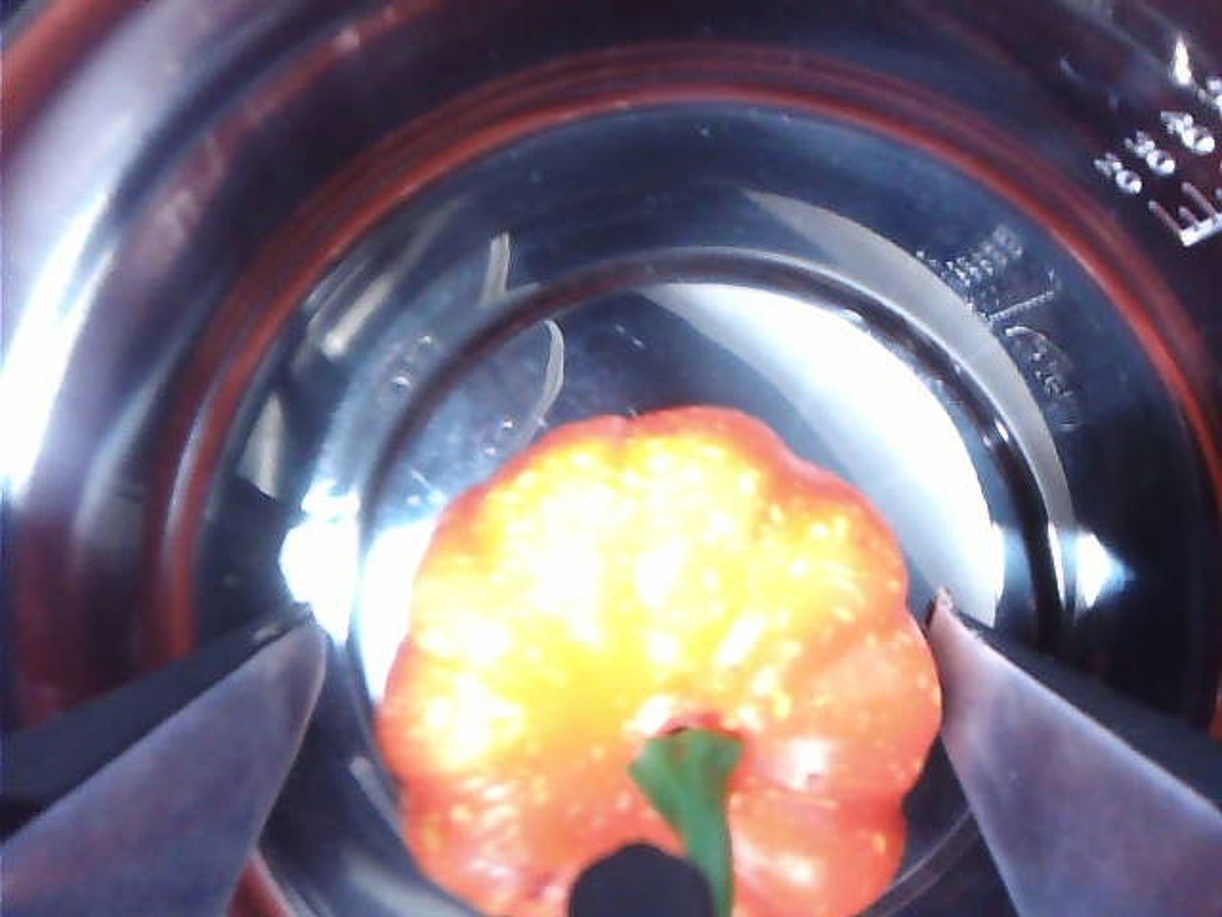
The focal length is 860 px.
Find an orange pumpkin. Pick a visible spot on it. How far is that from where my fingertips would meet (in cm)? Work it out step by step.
Where the fingertips would meet: at (625, 621), depth ≈ 13.4 cm
Orange pumpkin: at (650, 575), depth ≈ 9.9 cm
Forward = object depth - fingertip depth = 9.9 - 13.4 = -3.5 cm
Right of the fingertips ≈ 0.3 cm
Down from the fingertips ≈ -1.2 cm
Distance = √(forward² + right² + down²) = √((-3.5)² + 0.3² + (-1.2)²) = 3.7 cm
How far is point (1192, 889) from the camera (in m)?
0.072
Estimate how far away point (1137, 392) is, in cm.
13.6
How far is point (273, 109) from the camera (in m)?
0.106
